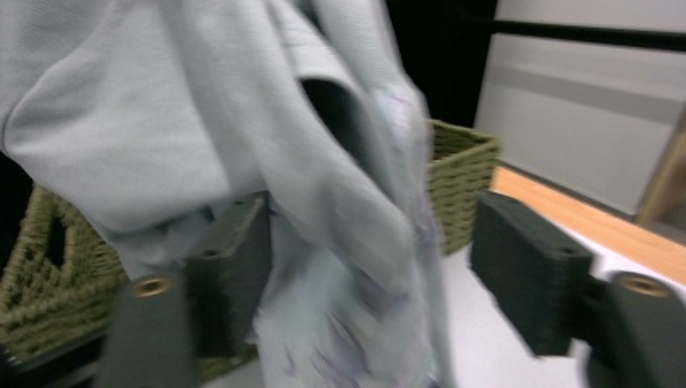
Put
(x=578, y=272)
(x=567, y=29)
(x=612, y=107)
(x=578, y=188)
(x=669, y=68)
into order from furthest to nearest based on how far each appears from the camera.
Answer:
(x=578, y=188) → (x=612, y=107) → (x=669, y=68) → (x=567, y=29) → (x=578, y=272)

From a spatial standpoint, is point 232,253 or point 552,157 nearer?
point 232,253

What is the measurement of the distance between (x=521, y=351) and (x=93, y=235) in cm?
41.3

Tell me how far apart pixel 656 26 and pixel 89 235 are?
1465mm

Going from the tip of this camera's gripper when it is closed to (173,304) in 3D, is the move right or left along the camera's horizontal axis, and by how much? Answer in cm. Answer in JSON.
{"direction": "left", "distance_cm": 3.9}

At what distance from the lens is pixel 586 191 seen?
1.378 m

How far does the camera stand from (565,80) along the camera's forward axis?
132.1 cm

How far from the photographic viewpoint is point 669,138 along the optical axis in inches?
44.12

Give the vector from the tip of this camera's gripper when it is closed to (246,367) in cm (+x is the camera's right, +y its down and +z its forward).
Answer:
(-8.4, 13.0, 16.3)

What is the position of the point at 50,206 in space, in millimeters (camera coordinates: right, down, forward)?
(-250, 11, 300)

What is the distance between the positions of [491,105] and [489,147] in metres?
1.445

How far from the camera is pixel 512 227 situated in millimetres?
80

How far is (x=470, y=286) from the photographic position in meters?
0.330

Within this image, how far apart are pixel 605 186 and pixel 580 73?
434mm

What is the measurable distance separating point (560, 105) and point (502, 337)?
4.500ft

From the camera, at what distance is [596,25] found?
1.149 m

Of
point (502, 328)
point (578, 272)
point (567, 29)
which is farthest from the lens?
point (567, 29)

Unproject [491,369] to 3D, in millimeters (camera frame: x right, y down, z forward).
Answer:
(111, 132, 262)

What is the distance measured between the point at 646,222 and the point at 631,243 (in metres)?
1.174

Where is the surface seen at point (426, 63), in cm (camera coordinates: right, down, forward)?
(33.7, -52.2, 140.9)

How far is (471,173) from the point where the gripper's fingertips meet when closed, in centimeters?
23.8

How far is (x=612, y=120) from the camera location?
1.228 metres

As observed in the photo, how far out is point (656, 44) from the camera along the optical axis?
2.733 ft

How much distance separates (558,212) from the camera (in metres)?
0.432

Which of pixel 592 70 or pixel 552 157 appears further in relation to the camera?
pixel 552 157

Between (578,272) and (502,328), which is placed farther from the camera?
(502,328)

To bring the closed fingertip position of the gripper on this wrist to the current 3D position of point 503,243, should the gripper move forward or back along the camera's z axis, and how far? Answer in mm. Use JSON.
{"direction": "back", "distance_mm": 29}
